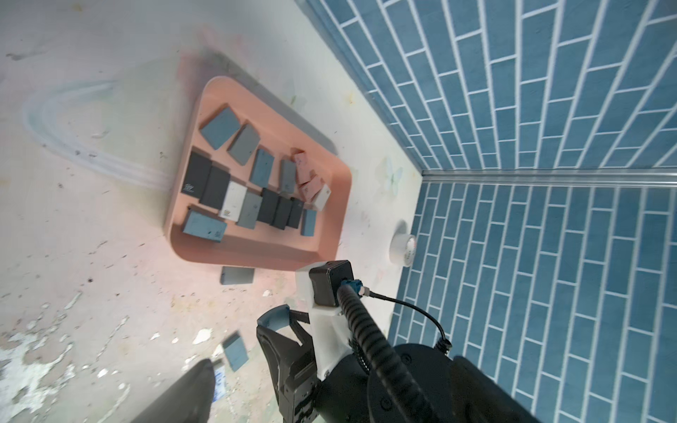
length the large blue eraser at 222,127 please
a: 36.6 cm b: 18.3 cm c: 9.2 cm d: 4.6 cm
Answer: d: 4.6 cm
